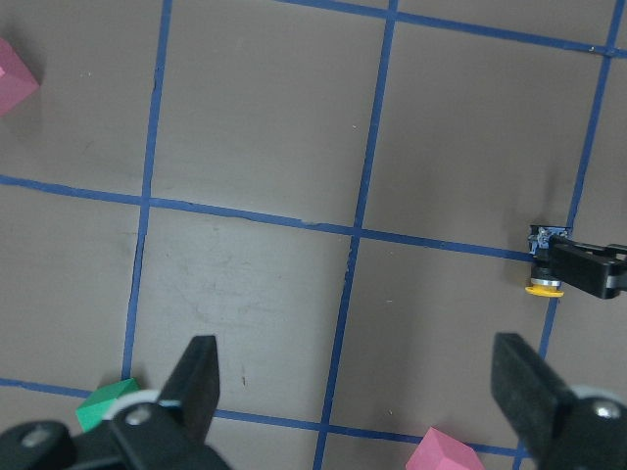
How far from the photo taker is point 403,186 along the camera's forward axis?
508mm

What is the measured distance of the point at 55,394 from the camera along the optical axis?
53.0cm

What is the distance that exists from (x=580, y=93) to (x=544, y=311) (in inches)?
9.71

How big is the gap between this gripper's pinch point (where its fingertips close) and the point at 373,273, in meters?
0.363

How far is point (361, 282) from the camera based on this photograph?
20.46 inches

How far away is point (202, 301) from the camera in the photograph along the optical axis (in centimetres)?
52.0

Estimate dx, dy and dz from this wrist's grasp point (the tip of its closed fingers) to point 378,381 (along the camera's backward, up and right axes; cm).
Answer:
(-37.5, -13.4, 5.5)

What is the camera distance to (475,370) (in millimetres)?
534

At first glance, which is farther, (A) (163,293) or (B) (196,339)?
(A) (163,293)

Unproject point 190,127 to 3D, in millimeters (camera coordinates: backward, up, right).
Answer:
(-497, 114, -142)

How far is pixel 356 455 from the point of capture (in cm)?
54.4

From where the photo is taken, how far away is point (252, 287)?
51.9cm

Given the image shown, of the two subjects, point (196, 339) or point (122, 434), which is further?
point (196, 339)

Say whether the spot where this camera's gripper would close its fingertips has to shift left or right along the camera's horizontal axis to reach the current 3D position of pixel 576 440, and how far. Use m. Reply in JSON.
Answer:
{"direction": "right", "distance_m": 0.037}

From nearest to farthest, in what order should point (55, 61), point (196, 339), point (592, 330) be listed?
1. point (196, 339)
2. point (55, 61)
3. point (592, 330)

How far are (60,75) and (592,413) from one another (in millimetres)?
556

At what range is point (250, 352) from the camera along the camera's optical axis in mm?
528

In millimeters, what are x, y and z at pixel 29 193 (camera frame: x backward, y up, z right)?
(-502, 44, -321)

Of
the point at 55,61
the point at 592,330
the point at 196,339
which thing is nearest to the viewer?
the point at 196,339

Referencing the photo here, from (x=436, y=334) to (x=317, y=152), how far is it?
0.813 feet

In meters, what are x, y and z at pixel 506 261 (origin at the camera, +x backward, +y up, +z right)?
(-0.520, -0.033, 0.209)

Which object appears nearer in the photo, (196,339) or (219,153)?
(196,339)

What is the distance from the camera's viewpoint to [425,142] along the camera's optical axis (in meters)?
0.503

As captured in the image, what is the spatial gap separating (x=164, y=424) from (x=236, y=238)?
421 millimetres

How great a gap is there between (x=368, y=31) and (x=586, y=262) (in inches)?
12.52

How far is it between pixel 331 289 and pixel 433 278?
0.116 m

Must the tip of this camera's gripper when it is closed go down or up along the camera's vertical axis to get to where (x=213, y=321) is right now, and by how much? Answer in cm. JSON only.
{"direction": "down", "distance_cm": 6.2}
